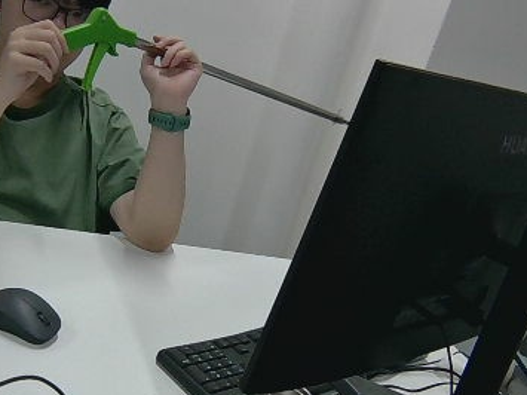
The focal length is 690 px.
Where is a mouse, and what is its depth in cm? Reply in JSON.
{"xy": [14, 309], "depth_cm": 85.1}
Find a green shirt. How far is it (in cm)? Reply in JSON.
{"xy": [60, 159], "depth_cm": 120.2}
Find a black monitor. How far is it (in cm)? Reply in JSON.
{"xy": [446, 164], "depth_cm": 61.5}
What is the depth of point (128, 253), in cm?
115.5
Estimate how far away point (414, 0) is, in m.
1.933
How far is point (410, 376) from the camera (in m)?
1.024
